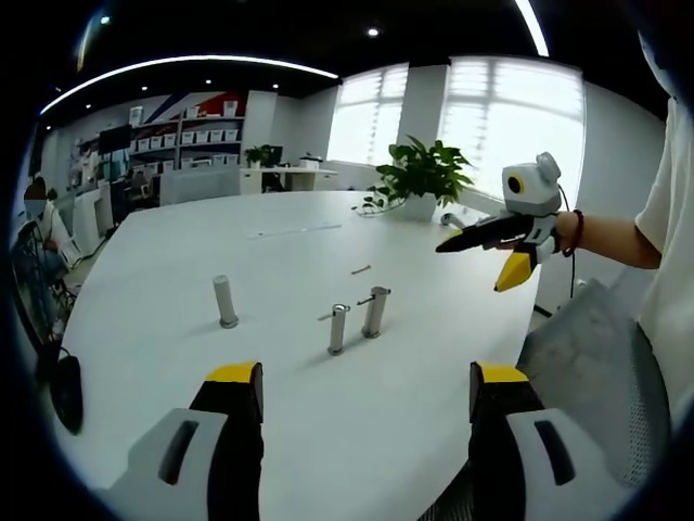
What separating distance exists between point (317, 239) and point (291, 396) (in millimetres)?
426

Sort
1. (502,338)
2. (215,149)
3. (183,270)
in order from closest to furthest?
(502,338) < (183,270) < (215,149)

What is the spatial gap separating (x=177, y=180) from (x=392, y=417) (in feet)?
3.891

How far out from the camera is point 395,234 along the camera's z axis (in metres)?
0.695

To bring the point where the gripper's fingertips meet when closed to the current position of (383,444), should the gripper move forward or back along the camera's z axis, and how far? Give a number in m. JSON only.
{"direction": "forward", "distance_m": 0.037}

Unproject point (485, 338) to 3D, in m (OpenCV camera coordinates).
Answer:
(0.187, 0.112, 0.304)

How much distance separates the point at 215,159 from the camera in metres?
3.741

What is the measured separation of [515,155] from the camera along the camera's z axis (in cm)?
180.3

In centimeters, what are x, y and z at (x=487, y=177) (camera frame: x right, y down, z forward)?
(134.8, -94.7, 210.2)

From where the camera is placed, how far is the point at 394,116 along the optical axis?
9.289 ft

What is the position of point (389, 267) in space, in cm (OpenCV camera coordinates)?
(5.6, 0.6, 48.0)

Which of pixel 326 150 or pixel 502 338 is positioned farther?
pixel 326 150

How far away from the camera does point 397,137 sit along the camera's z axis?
2.800 metres

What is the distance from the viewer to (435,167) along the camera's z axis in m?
0.825

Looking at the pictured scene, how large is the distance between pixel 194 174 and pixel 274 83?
16.099 feet

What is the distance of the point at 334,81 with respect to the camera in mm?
3459

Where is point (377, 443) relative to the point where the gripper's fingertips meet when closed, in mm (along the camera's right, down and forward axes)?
(9, 95, 38)

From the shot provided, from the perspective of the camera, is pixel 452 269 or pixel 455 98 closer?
pixel 452 269

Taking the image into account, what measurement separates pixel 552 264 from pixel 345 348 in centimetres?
245.1

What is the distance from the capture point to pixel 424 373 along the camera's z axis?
23.5 cm

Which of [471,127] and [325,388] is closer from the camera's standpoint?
[325,388]

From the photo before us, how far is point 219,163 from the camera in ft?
12.598

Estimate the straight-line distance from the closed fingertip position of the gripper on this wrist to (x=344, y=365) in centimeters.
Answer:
13.1

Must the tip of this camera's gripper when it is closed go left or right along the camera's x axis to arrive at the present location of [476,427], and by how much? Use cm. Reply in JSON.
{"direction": "right", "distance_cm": 4.4}

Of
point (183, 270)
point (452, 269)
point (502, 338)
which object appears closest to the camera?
point (502, 338)

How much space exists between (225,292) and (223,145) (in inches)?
204.40

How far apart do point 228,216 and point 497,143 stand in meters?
2.540
